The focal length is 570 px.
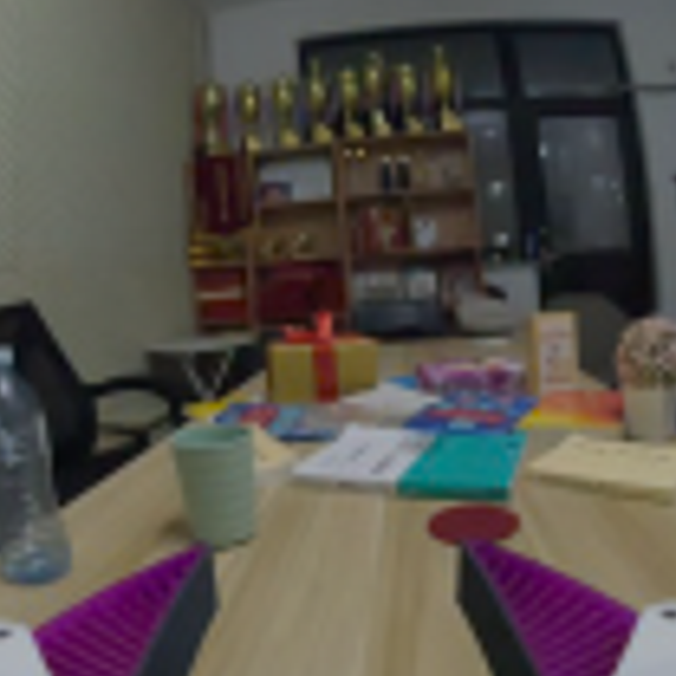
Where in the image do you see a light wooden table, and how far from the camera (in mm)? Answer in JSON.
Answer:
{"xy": [334, 633], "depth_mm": 373}

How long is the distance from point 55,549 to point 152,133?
10.071 feet

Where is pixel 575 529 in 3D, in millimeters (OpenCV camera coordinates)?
(221, 180, 477)

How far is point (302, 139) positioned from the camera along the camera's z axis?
11.610ft

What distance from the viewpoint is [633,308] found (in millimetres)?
3564

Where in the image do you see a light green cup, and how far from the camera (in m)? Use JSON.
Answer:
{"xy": [224, 477], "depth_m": 0.507}

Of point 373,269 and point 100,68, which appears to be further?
point 373,269

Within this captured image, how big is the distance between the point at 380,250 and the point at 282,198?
2.393ft

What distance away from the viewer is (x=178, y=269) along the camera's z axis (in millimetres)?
3413

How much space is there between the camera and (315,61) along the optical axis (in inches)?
143.20

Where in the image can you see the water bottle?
[22,464]

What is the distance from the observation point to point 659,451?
1.962ft

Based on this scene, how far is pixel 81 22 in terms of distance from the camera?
7.382 feet

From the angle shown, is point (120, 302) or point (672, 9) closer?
point (120, 302)

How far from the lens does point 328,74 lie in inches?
143.30

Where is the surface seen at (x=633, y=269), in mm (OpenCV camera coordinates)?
(2042, -464, 3529)

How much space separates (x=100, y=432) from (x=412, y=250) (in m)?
2.143

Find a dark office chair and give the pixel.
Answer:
(22, 380)

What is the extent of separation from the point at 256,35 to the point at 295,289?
1.901 m

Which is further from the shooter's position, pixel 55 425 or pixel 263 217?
pixel 263 217

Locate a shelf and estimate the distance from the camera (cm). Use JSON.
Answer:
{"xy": [334, 204], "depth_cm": 355.1}

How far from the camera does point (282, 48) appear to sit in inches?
143.27
